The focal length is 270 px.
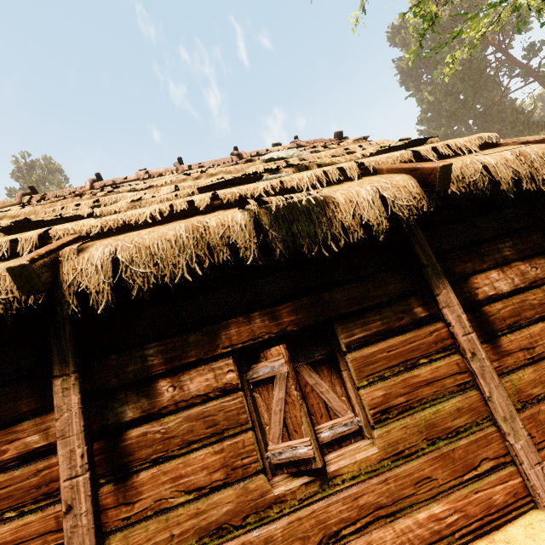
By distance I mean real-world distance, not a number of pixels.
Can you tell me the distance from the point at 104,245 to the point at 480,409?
422 centimetres

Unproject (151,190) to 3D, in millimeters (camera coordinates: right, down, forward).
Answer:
(-2180, -1476, 4895)

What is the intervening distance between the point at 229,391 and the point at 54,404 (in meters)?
1.56

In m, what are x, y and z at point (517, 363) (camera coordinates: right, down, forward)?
(2.70, 1.00, 3.00)

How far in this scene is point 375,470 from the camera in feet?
8.43

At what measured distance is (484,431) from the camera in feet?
9.08

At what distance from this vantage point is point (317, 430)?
2.74 m

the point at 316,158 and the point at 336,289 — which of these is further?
the point at 316,158

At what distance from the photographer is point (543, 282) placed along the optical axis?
335 cm

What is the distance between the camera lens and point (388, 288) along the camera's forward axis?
3154 mm

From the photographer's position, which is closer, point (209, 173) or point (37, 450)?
point (37, 450)

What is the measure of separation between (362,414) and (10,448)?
10.7ft

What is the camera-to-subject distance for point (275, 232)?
288 cm

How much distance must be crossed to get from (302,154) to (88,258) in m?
4.43

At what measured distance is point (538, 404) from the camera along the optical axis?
9.52 feet

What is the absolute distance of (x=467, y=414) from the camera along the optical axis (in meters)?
2.79

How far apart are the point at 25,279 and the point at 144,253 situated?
901mm

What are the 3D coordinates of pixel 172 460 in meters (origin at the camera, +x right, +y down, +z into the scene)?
(-0.92, 1.72, 2.49)

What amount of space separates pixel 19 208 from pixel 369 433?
7.37m

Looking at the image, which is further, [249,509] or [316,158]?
[316,158]

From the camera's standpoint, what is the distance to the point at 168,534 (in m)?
2.30
